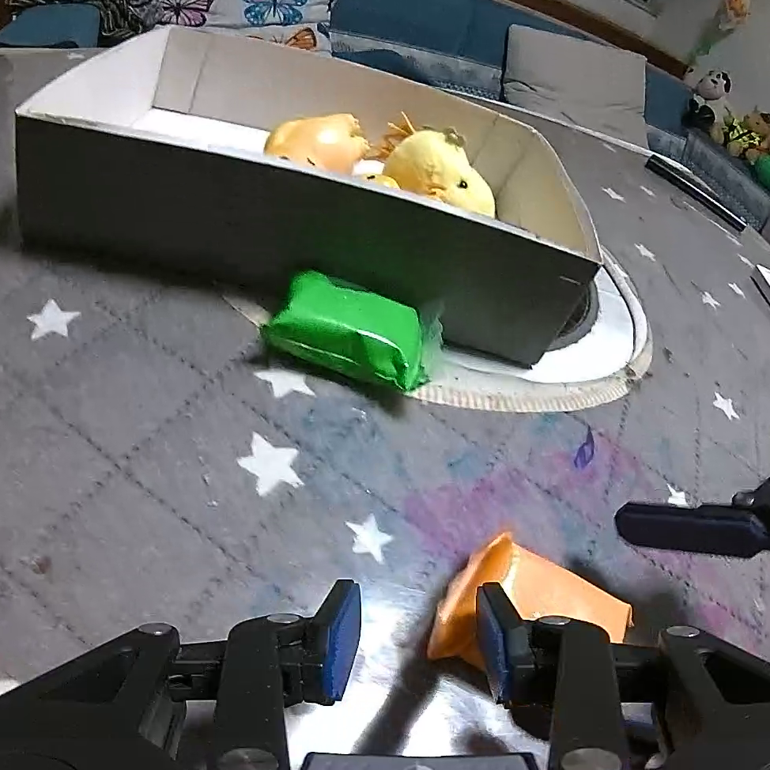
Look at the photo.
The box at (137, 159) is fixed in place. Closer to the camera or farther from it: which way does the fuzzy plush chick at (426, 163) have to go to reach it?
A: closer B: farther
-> A
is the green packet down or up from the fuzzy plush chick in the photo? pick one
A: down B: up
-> A
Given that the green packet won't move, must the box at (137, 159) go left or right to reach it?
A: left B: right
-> B
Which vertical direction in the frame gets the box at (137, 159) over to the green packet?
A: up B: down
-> B
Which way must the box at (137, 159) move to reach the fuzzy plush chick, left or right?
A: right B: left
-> A
